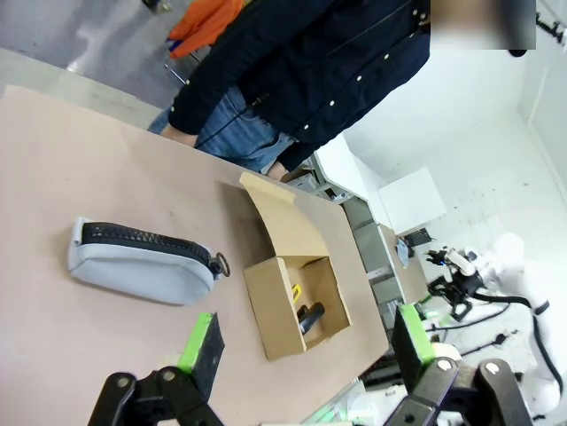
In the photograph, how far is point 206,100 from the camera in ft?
2.002

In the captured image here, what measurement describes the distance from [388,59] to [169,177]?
531 mm

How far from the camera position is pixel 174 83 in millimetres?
2136

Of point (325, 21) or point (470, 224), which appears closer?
point (325, 21)

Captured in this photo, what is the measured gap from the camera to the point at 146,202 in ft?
1.615

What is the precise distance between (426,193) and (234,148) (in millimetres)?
1872

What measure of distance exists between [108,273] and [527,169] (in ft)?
12.257

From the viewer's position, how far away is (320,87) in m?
0.663

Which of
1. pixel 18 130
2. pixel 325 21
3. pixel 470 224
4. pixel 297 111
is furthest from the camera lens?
pixel 470 224

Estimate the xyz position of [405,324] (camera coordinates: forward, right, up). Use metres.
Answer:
(0.114, 0.047, -0.041)

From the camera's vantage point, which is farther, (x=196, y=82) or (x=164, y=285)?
(x=196, y=82)

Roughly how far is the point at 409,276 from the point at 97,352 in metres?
2.243

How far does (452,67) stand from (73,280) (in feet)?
8.738

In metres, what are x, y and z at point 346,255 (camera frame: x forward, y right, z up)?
(1.107, 0.220, -0.131)

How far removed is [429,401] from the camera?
0.234 ft

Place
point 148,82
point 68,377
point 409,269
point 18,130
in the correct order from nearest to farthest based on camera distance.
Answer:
point 68,377
point 18,130
point 148,82
point 409,269

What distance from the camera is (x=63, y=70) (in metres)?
1.318

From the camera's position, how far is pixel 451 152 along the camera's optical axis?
3.234 m

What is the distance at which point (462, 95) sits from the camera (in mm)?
2432

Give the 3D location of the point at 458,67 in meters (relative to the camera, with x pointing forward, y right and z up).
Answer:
(2.088, 1.380, 1.182)

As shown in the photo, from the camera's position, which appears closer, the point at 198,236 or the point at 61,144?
the point at 61,144

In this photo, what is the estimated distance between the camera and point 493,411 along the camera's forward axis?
0.216ft

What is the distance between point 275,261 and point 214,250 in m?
0.115
